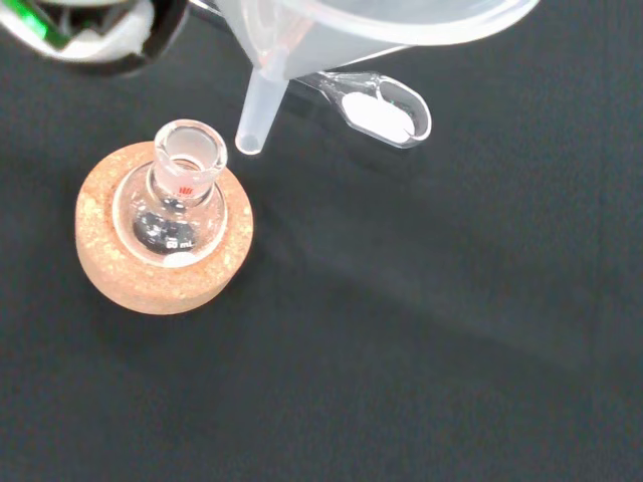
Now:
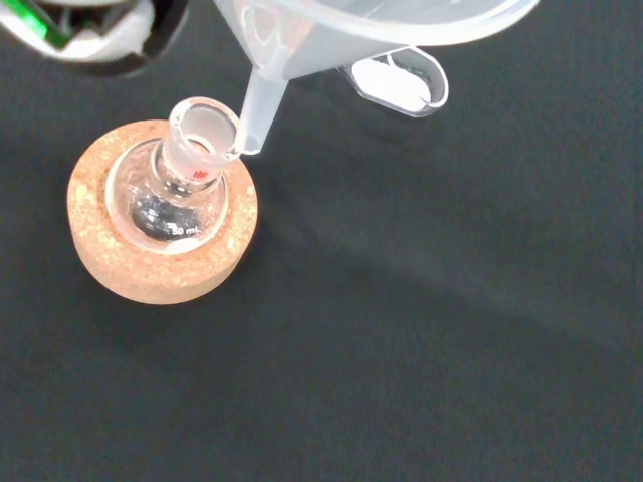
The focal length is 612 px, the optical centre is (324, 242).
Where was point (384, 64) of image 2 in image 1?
[372, 98]
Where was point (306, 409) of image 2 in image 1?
[290, 418]
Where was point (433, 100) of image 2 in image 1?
[417, 133]
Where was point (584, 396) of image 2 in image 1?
[547, 415]
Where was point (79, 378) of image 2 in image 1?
[78, 381]
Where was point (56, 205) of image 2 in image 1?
[62, 217]
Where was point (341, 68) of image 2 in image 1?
[332, 99]
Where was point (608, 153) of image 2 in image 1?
[576, 189]
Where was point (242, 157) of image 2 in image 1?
[238, 178]
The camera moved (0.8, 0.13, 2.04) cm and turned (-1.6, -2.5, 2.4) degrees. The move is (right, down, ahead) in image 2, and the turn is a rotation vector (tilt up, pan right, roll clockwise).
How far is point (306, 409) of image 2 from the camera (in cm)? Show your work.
Match in image 1: (290, 418)
Lens distortion: small
Corrected for the turn = (290, 418) rotated by (1.6, 2.5, -2.4) degrees = (324, 400)
Shift in x = 324 - 306 = 18 px
Pixels from centre = 324 - 324 = 0 px
Depth = (focal length * move right - pixels from centre * move ahead) / shift = (612 * 0.8 - 0 * 2.04) / 18 = (489.6 - 0) / 18 = 489.6 / 18 = 27.2 cm
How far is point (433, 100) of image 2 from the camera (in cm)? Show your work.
Match in image 1: (417, 133)
Lens distortion: small
Corrected for the turn = (417, 133) rotated by (1.6, 2.5, -2.4) degrees = (440, 110)
Shift in y = 110 - 100 = 10 px
Pixels from centre = 110 - 242 = -132 px
Depth = (focal length * move down - pixels from centre * move ahead) / shift = (612 * 0.13 - (-132) * 2.04) / 10 = (79.56 - (-269.28)) / 10 = 348.84 / 10 = 34.9 cm
